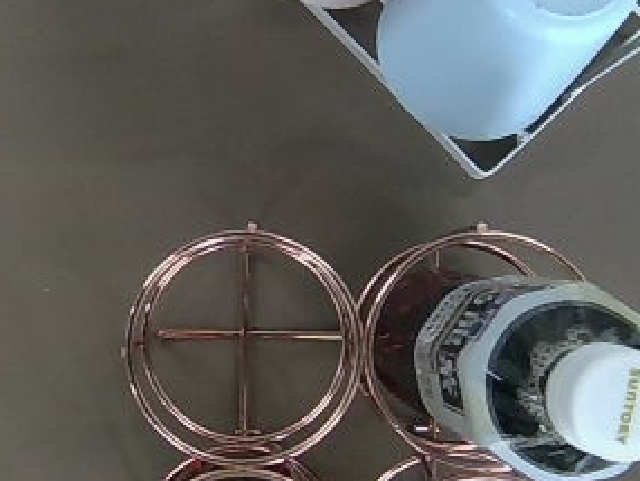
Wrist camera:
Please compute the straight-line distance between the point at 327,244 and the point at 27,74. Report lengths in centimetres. approx 16.6 centimeters
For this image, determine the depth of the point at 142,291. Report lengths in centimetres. Depth: 48.5 centimeters.
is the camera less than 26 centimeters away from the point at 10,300 no
